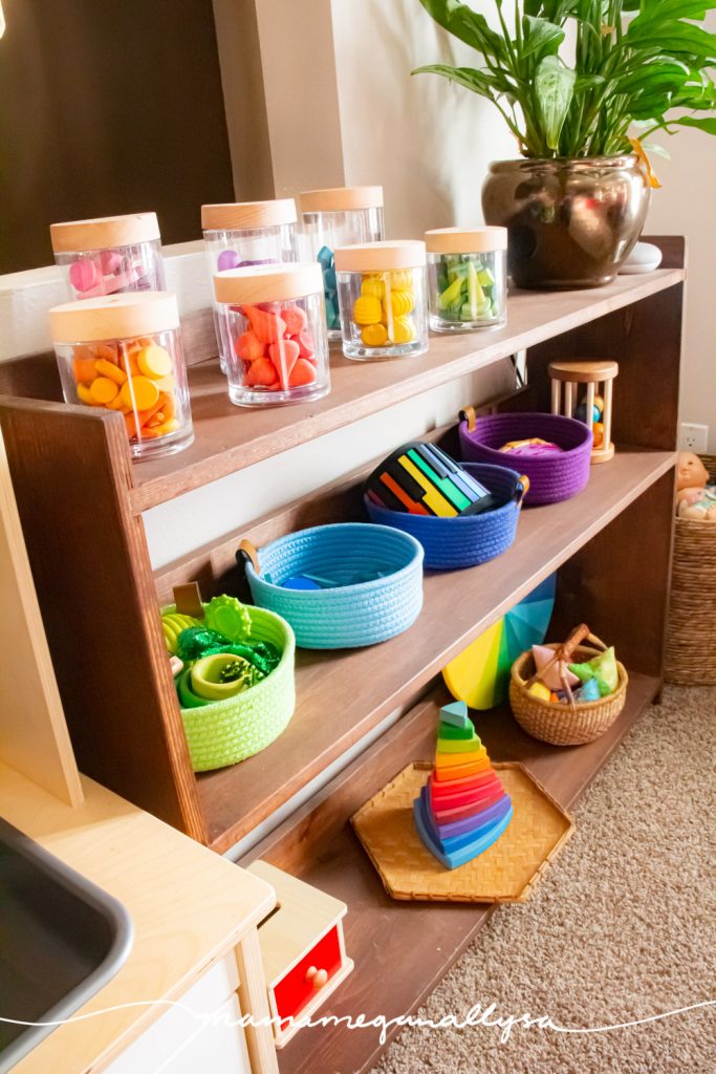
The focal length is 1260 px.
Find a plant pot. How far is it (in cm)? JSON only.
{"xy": [568, 217], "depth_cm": 167.0}
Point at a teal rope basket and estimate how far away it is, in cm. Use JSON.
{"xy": [346, 595], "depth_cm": 139.9}
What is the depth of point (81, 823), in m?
1.195
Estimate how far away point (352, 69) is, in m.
1.577
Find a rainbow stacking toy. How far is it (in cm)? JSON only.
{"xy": [460, 794], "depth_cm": 173.5}
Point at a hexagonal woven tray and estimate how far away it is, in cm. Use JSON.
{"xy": [484, 868], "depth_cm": 173.8}
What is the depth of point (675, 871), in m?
1.788
